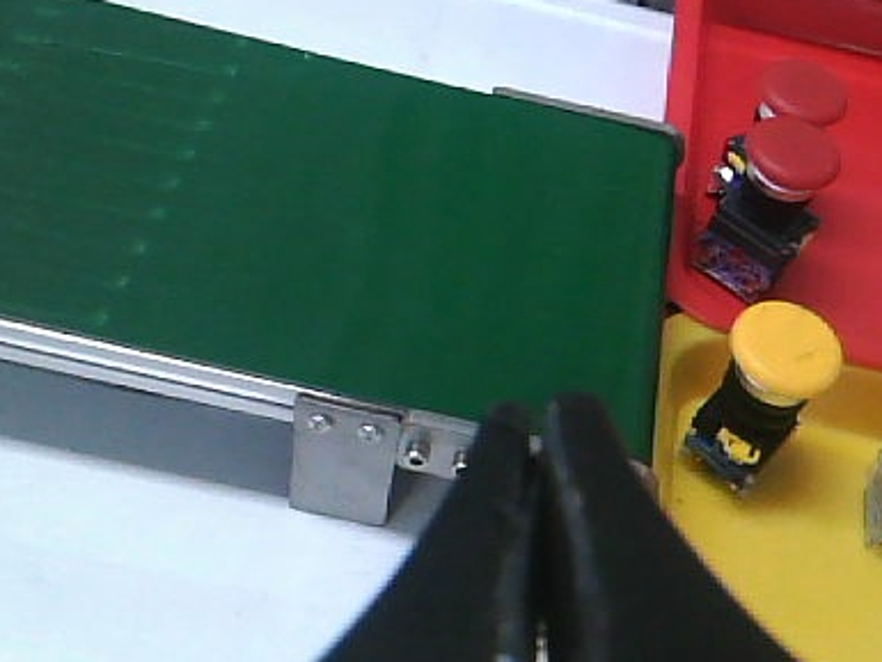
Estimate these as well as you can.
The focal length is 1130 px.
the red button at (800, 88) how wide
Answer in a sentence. Measured across, the red button at (800, 88) comes to 36 mm.
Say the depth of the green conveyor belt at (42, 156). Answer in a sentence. The green conveyor belt at (42, 156) sits 382 mm from the camera.
